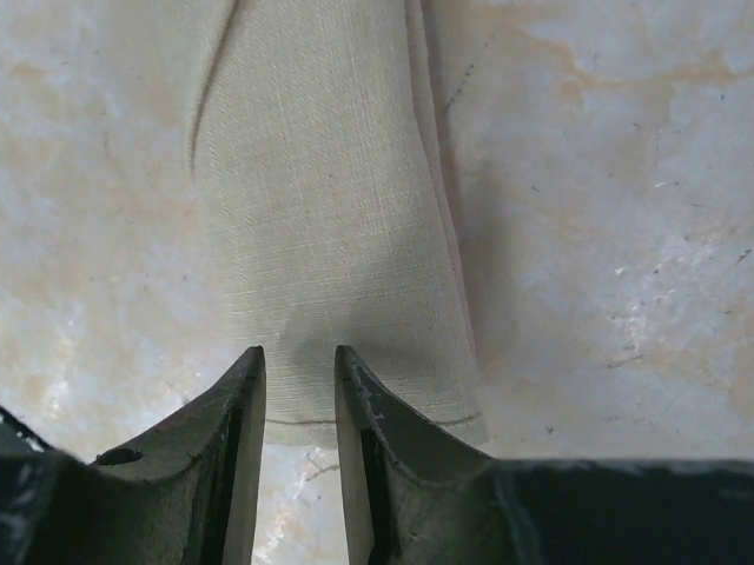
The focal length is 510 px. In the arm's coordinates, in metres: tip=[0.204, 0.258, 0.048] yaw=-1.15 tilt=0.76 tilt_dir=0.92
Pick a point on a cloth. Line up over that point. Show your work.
Cloth: at (297, 75)
Going straight down, the gripper lands at: (330, 333)
Gap right in the picture ≈ -0.011 m
Gap up in the picture ≈ 0.081 m
Picture right, in the arm's axes = (cos(yaw), sin(yaw)) = (cos(-1.15), sin(-1.15)) = (0.408, -0.913)
Picture up, in the arm's axes = (-sin(yaw), cos(yaw)) = (0.913, 0.408)
Move = gap right * picture right + gap up * picture up = -0.011 * (0.408, -0.913) + 0.081 * (0.913, 0.408) = (0.069, 0.043) m
Goal = tip + move = (0.204, 0.258) + (0.069, 0.043) = (0.273, 0.301) m
Length of the move = sqrt(0.069^2 + 0.043^2) = 0.081 m
Lined up before moving (within 0.02 m)? 0.081 >= 0.02, so no
